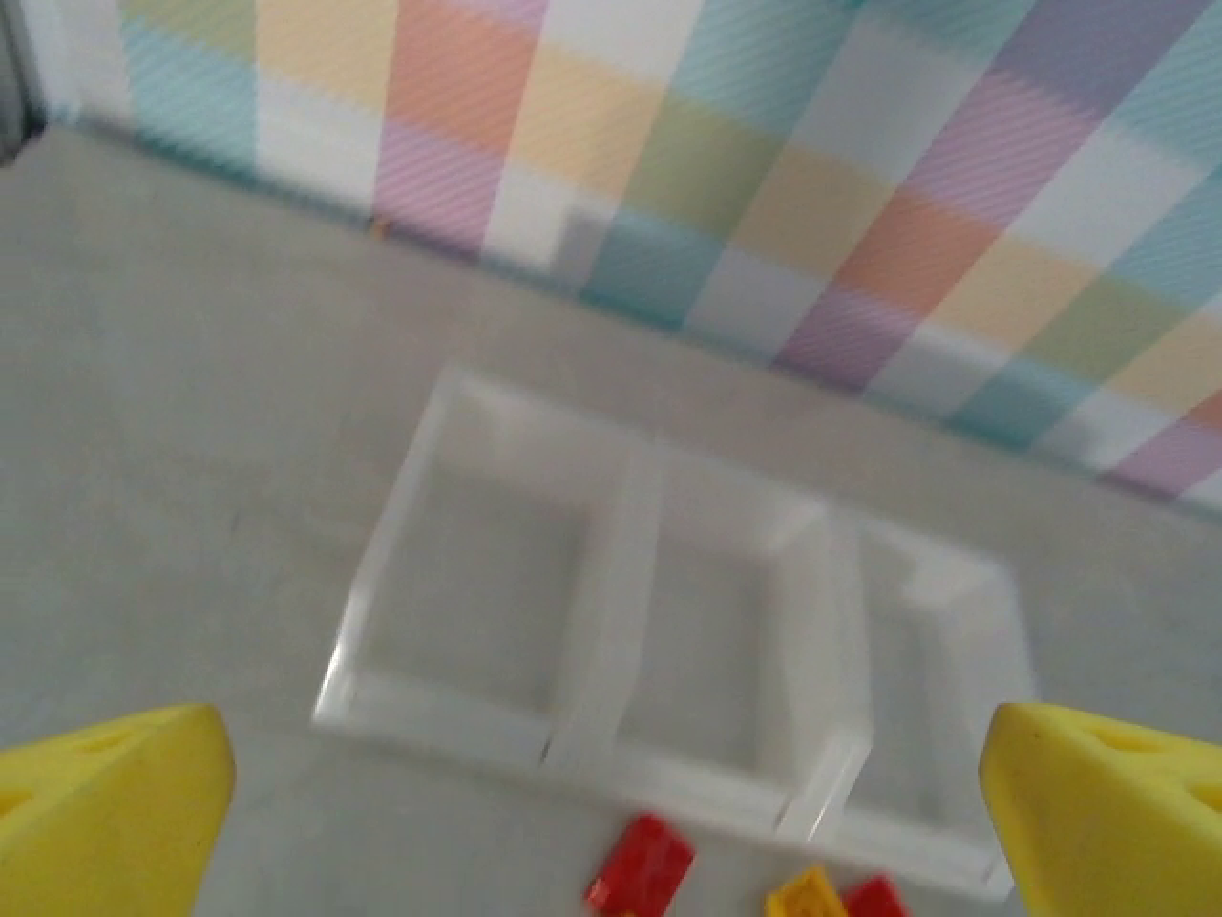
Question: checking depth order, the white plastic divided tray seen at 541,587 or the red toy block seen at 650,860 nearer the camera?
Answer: the red toy block

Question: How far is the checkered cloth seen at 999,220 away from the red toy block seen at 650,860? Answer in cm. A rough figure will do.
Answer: 48cm

